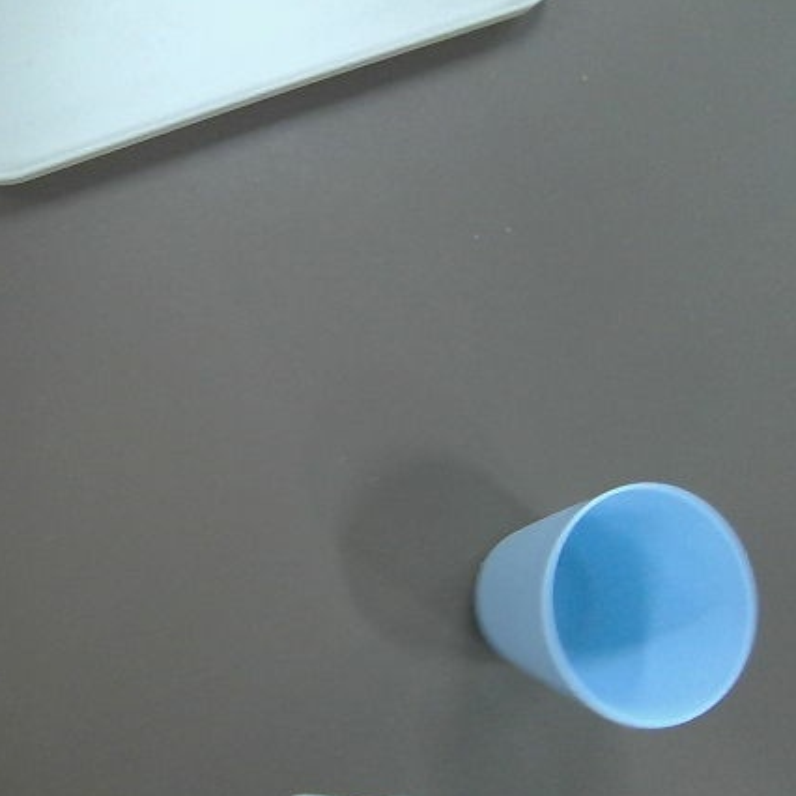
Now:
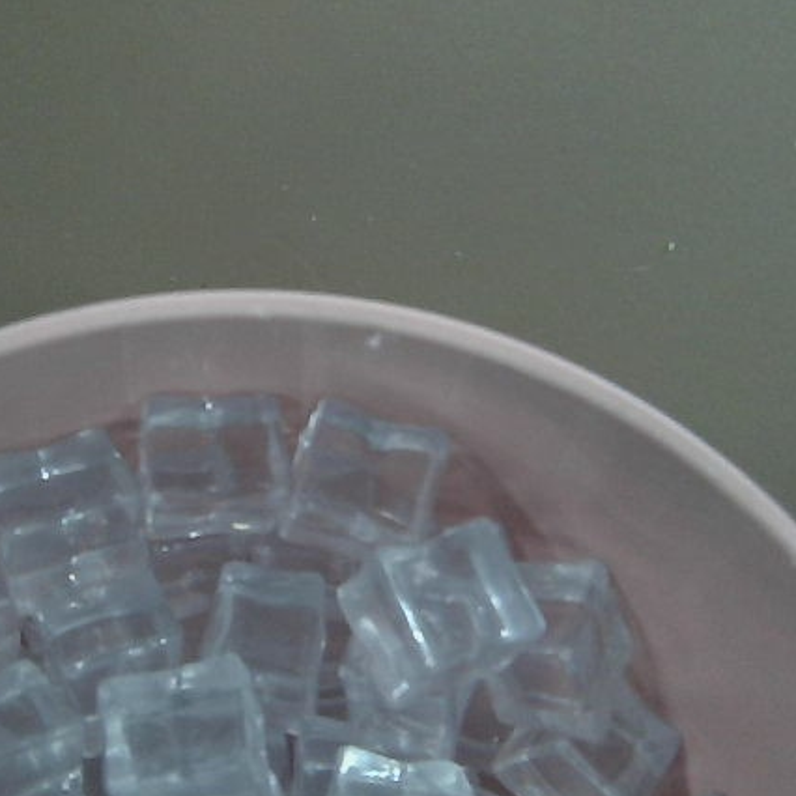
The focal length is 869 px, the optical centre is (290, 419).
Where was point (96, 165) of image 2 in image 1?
out of view
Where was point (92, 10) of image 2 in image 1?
out of view
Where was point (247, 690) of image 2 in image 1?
out of view
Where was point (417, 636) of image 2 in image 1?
out of view
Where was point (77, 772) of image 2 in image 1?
out of view
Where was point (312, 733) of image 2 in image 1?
out of view
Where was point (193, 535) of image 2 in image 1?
out of view
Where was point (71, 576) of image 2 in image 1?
out of view
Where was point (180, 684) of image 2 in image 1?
out of view
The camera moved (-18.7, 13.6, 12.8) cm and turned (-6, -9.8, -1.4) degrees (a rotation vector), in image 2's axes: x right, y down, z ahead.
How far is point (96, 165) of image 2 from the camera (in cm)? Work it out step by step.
In image 1: out of view, so can't triangulate
Depth by eye ≈ 21.4 cm
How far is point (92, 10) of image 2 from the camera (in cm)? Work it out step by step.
In image 1: out of view, so can't triangulate
Depth by eye ≈ 21.6 cm
